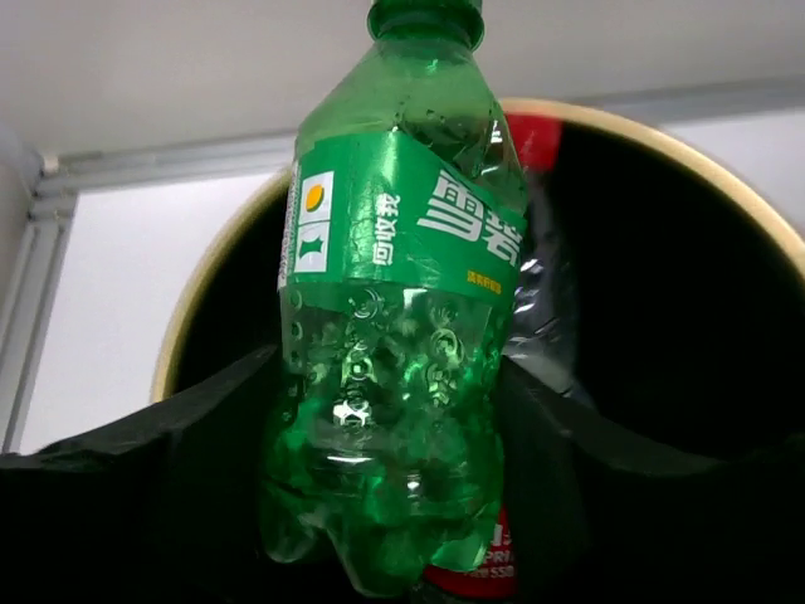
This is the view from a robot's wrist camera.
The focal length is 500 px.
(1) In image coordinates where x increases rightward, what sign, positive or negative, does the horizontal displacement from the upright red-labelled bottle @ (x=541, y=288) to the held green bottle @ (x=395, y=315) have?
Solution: Negative
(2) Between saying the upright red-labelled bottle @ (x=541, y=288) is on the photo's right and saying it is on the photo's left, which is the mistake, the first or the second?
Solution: The second
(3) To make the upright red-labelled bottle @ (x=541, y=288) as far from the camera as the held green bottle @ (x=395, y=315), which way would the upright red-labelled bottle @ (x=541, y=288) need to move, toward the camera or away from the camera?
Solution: Toward the camera
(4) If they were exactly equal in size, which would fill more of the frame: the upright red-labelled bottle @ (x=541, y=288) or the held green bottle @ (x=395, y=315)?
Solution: The held green bottle
